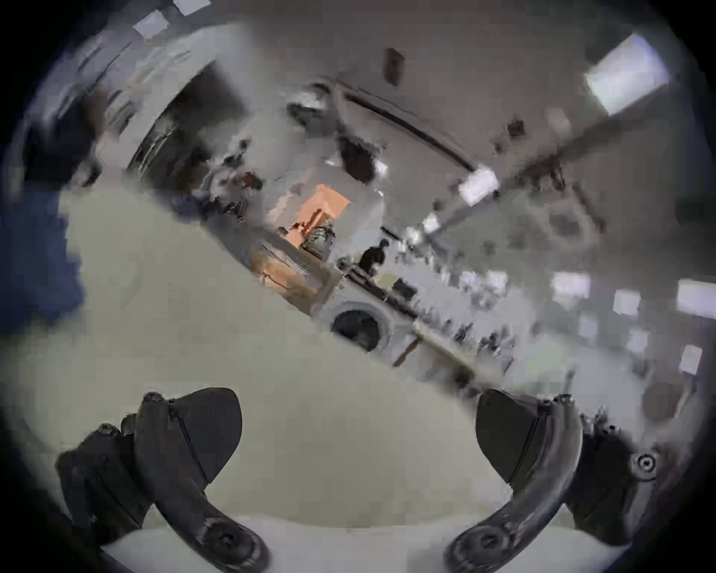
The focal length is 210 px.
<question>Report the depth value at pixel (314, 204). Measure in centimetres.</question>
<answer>About 654 centimetres from the camera.</answer>
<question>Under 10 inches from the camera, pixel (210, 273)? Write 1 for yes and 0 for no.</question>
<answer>0</answer>
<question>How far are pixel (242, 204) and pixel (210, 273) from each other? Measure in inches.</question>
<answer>Straight line: 207 inches.</answer>
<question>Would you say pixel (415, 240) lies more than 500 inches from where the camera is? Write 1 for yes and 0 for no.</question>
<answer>0</answer>
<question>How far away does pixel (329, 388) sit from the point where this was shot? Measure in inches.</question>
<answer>I'd say 20 inches.</answer>
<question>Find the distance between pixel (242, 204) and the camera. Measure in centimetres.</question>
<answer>It's about 476 centimetres away.</answer>
